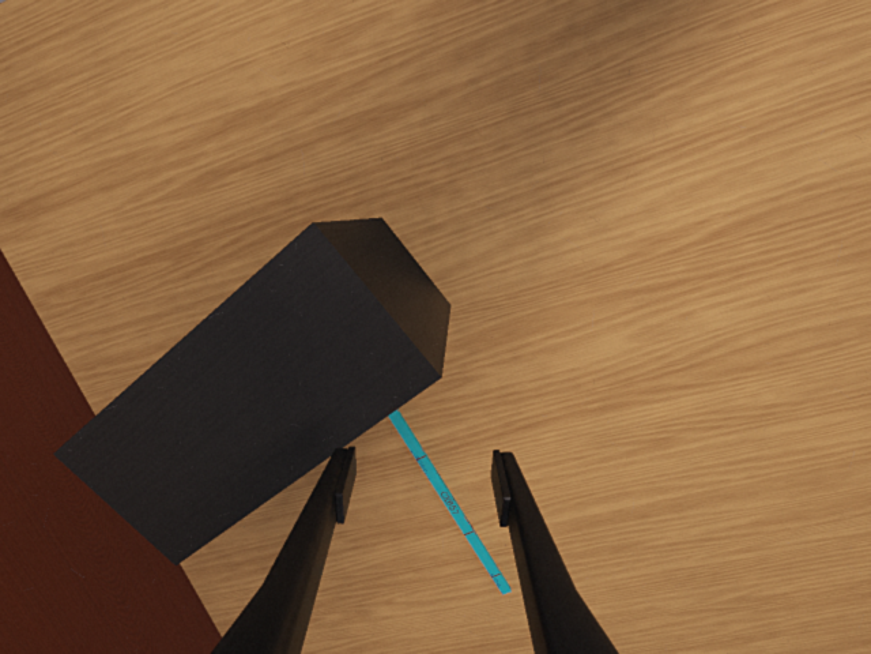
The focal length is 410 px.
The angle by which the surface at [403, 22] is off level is 0°.
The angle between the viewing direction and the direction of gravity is 16°.
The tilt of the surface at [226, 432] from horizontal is 0°.
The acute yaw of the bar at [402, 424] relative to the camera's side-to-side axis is 61°.
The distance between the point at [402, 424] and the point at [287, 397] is 157mm.
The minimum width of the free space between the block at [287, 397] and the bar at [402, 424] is 26mm.
